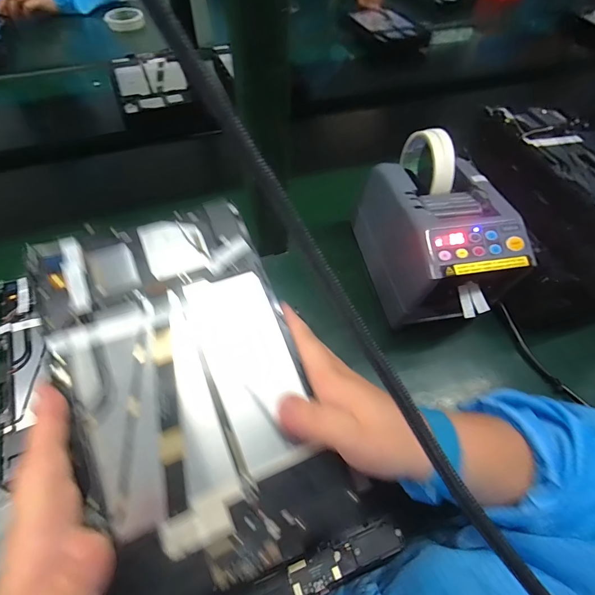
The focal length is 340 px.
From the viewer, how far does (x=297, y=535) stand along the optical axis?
0.257 metres

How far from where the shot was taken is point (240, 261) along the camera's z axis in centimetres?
25.3

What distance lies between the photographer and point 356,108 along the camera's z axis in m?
1.148

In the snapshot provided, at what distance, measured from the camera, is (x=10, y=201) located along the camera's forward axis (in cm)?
64.6

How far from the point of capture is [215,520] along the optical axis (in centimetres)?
18.9

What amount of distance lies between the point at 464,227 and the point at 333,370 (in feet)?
0.659

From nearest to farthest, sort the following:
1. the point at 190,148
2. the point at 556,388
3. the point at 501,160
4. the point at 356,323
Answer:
the point at 356,323
the point at 556,388
the point at 501,160
the point at 190,148

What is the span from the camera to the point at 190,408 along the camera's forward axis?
21.3cm

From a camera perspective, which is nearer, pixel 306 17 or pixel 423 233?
pixel 423 233

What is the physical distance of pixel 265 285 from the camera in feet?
0.827

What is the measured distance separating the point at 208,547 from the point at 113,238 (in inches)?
8.28

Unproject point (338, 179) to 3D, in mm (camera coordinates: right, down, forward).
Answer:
(151, -438, 1315)

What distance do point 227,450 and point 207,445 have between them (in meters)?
0.013

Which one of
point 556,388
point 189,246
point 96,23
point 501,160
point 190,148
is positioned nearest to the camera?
point 189,246

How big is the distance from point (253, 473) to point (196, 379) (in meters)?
0.069

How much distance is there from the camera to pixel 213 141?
74.3 centimetres

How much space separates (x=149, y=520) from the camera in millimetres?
187

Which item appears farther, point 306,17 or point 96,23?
point 306,17

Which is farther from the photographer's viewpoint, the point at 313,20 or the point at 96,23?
the point at 313,20

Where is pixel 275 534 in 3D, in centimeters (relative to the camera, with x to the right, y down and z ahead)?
(-1.3, 13.8, 19.2)

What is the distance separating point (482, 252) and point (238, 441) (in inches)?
10.56

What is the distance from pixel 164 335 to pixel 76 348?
0.175 feet

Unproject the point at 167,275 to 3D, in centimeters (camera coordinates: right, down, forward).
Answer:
(-9.2, -1.4, 24.3)
